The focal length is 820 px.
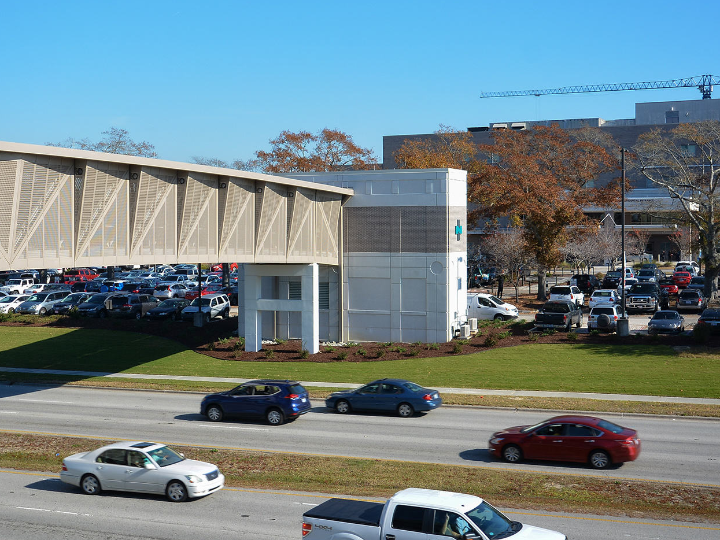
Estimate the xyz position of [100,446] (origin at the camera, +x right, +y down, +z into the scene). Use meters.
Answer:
(-7.69, 5.21, 24.36)

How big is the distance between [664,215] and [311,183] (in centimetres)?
3610

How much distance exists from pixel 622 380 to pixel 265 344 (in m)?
18.8

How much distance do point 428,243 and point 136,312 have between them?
2181 centimetres

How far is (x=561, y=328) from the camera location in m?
44.2

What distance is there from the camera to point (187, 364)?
3989cm

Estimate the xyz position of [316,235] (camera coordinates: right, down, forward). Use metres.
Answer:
(-2.23, -1.81, 41.70)

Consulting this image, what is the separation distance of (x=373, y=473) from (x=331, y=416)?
27.1ft

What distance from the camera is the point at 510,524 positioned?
44.3 feet

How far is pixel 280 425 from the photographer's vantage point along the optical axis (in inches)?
1076

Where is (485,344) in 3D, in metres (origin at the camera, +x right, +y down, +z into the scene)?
(6.36, 3.77, 41.92)

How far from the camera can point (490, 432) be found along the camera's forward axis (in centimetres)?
2560

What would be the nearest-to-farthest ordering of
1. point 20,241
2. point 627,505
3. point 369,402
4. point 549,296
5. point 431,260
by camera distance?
1. point 627,505
2. point 20,241
3. point 369,402
4. point 431,260
5. point 549,296

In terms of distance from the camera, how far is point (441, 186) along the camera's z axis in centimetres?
4319

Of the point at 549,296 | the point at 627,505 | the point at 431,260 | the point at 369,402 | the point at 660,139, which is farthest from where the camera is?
the point at 660,139

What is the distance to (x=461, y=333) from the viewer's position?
146ft

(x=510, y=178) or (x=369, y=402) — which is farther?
(x=510, y=178)

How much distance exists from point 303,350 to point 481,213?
33.5m

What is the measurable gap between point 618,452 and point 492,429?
18.0 ft

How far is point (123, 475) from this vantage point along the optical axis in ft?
63.0

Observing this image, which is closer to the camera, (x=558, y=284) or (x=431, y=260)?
(x=431, y=260)

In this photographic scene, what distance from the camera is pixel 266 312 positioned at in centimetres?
4551
